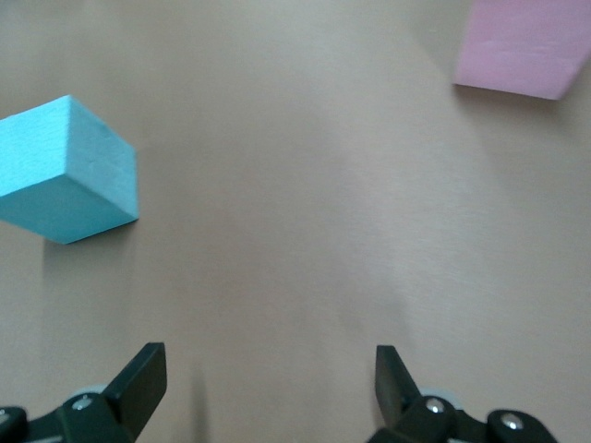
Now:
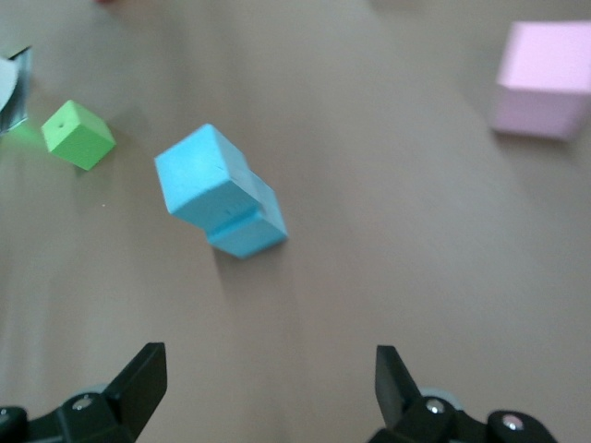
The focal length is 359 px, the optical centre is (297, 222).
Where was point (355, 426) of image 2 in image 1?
out of view
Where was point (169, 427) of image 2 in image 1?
out of view
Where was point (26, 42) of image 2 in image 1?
out of view
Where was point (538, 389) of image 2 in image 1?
out of view
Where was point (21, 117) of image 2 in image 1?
out of view
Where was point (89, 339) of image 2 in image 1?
out of view
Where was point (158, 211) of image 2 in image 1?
out of view
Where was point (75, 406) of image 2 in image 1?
on the gripper
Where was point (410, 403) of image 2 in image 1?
on the gripper
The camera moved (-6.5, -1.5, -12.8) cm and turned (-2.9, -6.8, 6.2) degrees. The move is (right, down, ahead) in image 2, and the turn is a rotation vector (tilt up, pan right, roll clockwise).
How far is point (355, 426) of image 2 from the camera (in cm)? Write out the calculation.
In image 1: out of view, so can't triangulate
Depth by eye ≈ 30.5 cm
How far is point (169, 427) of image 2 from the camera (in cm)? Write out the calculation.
In image 1: out of view, so can't triangulate
Depth by eye ≈ 36.8 cm
